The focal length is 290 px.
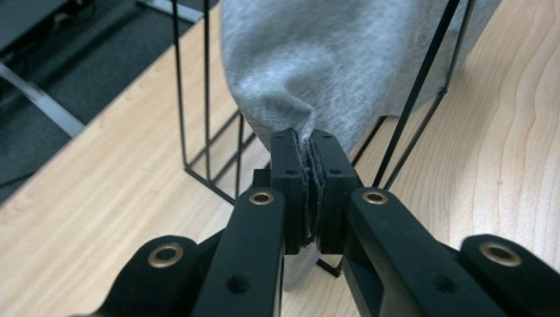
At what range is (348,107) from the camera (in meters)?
0.140

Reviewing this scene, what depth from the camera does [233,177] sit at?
254 millimetres

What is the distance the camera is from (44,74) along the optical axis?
1403mm

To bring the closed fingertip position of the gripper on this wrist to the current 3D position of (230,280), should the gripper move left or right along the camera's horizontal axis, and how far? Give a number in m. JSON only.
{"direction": "left", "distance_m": 0.019}

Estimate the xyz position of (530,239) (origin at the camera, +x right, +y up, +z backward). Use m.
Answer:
(0.173, -0.056, -0.197)

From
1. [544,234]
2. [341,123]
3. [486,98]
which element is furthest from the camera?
[486,98]

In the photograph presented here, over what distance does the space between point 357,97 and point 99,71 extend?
5.117 ft

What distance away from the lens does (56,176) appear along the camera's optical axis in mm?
284

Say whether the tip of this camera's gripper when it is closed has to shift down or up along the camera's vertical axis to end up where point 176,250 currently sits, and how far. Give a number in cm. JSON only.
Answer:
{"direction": "down", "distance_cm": 1.8}

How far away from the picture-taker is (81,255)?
239 millimetres

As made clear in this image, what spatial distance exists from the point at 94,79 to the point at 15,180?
1.746 ft

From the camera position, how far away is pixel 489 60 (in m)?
0.274

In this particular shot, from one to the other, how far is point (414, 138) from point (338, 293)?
0.143 meters

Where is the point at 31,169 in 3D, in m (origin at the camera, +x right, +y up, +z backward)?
(-0.989, -0.043, -1.129)

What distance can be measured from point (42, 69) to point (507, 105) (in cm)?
186.3

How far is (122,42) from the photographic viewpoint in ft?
4.727

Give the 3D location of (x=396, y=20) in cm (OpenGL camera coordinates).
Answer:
(5.9, 6.9, -14.3)

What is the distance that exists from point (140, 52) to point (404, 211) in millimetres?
1582

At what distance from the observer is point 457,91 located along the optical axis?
0.862ft

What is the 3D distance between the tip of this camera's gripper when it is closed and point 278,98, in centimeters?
3.1

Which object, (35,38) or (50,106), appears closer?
(50,106)

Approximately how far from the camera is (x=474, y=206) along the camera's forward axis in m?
0.212

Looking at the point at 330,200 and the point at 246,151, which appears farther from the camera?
the point at 246,151

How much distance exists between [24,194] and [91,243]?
10.4 centimetres

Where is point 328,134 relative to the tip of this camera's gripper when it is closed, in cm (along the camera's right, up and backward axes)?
(1.0, 1.2, -0.7)

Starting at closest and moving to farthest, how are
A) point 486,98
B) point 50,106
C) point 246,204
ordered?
1. point 246,204
2. point 486,98
3. point 50,106

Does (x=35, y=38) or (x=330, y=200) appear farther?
(x=35, y=38)
